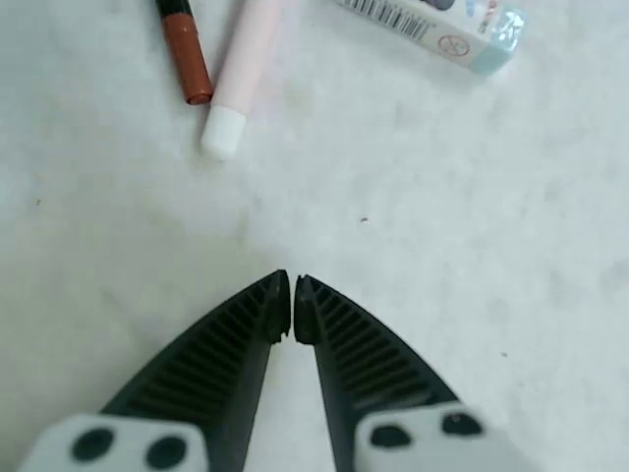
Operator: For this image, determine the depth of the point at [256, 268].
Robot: About 0.171 metres.
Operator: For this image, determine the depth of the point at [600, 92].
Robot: About 0.207 metres.
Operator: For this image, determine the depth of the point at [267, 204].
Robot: About 0.175 metres.
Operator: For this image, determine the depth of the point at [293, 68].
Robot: About 0.183 metres.
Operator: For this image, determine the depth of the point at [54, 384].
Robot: About 0.156 metres.
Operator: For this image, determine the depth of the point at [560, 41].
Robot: About 0.205 metres.
